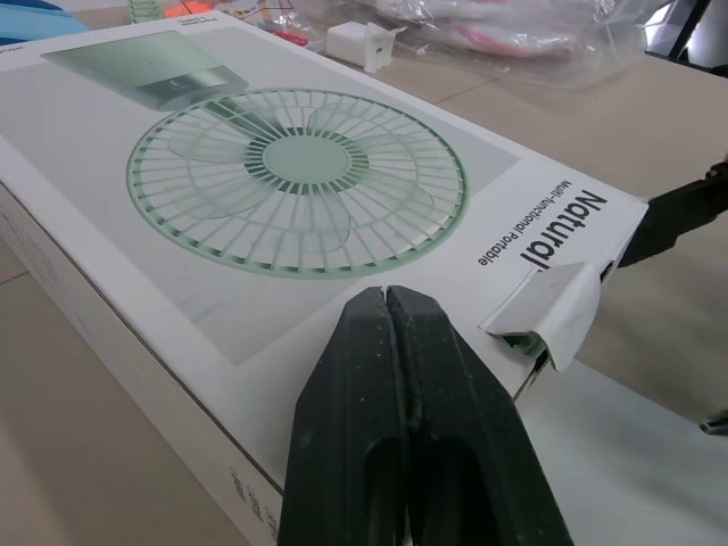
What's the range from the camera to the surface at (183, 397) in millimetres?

Its depth is about 103 mm.

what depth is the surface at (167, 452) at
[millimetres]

158 mm from the camera.

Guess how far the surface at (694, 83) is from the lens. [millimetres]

515 mm, roughly.

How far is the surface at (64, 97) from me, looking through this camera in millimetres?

About 168 mm.

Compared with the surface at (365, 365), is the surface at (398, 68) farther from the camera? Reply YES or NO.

YES.

